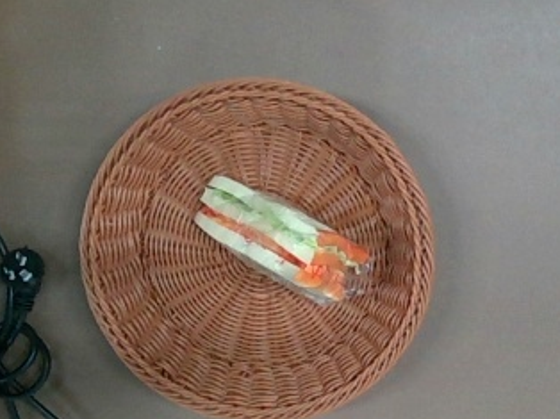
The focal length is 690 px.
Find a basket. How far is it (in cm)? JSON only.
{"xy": [163, 314], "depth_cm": 61.4}
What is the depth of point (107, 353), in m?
0.637
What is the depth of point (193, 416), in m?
0.650
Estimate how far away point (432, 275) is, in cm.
59.5
